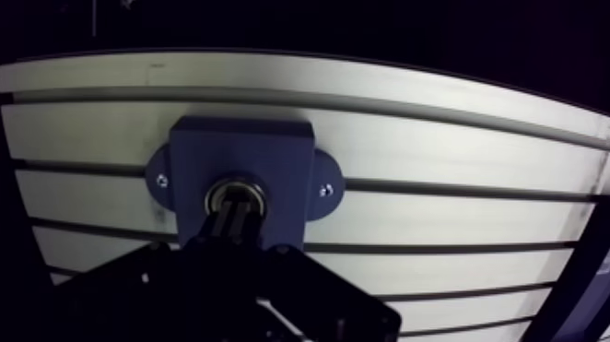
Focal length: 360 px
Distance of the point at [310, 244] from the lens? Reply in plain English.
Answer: Estimated at 241mm.
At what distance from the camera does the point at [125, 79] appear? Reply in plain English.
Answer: Approximately 180mm.
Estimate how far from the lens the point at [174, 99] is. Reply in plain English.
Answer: Estimated at 192mm.
